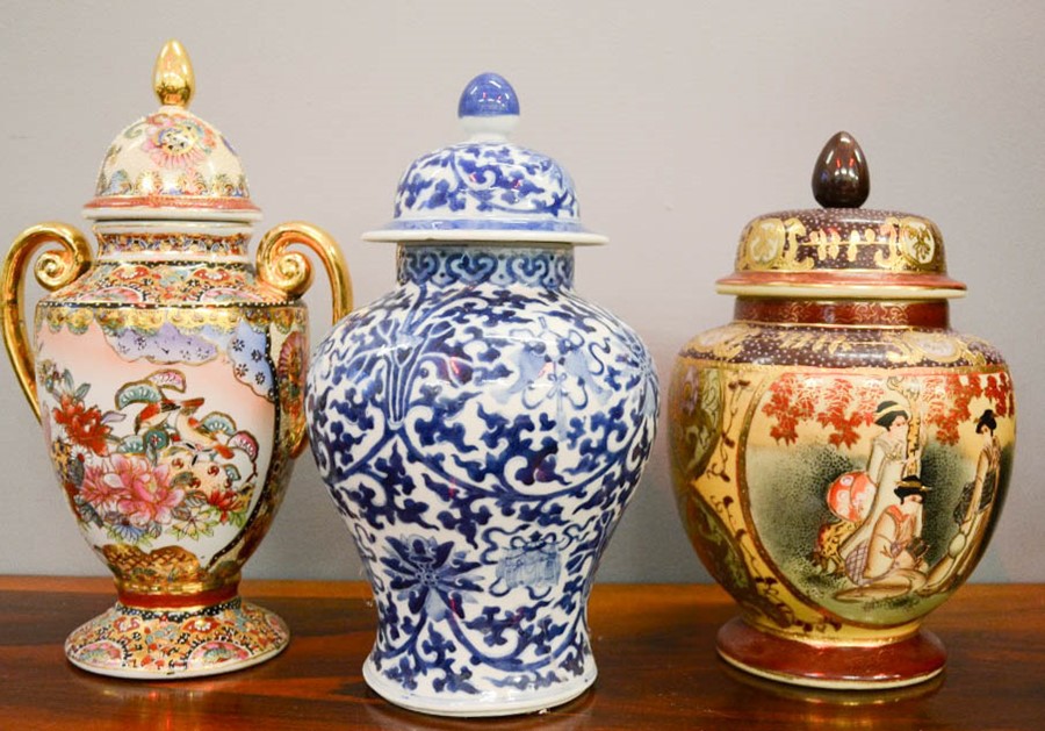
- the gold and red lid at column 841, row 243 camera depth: 79.9 cm
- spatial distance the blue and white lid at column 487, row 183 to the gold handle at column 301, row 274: 12.6 cm
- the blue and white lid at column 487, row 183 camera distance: 77.1 cm
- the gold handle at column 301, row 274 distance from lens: 84.4 cm
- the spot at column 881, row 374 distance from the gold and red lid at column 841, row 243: 6.8 cm
